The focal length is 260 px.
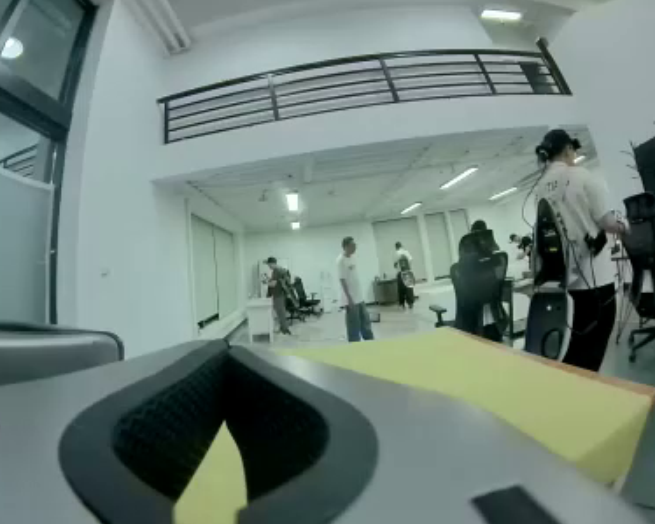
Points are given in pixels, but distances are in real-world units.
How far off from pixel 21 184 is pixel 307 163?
9.877ft

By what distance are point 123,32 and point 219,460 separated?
12.312 ft

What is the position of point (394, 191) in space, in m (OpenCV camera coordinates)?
(1.380, -1.345, 5.356)

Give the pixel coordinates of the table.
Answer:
[503, 389]

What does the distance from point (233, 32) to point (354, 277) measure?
13.300ft

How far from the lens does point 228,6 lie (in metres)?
2.55

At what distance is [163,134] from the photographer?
8.642 ft

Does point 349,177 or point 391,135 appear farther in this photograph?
point 349,177

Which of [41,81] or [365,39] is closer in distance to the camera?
[41,81]

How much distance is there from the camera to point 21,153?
40.05 inches

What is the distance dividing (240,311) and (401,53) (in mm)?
5919

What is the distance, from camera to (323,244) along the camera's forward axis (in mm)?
6975

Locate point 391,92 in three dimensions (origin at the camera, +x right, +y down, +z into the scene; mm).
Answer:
(899, -1990, 2940)

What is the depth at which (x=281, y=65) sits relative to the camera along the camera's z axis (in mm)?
2863

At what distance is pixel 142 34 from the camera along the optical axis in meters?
2.04

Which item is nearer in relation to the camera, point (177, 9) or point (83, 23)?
point (83, 23)

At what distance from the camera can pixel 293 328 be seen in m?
5.74

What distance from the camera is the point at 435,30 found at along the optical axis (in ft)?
10.40
